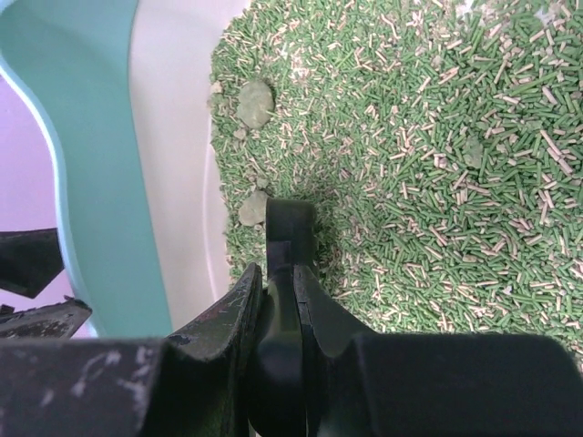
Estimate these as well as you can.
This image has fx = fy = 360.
### Compute the depth of the surface at (269, 67) in camera coordinates.
[A] 0.180 m [B] 0.287 m
B

### Say the depth of the surface at (357, 321).
[A] 0.296 m [B] 0.130 m [C] 0.196 m [D] 0.086 m
D

### Compared with the surface at (301, 147), is the surface at (406, 279) closer to the camera?
[A] No [B] Yes
B

### depth of the surface at (36, 182)
[A] 2.071 m [B] 0.638 m [C] 0.354 m [D] 1.149 m
B

### Depth estimate for the surface at (456, 142), please.
[A] 0.325 m [B] 0.090 m [C] 0.048 m [D] 0.171 m
D

### What distance separates the surface at (557, 31) from the camera?
[A] 0.155 m [B] 0.073 m
A

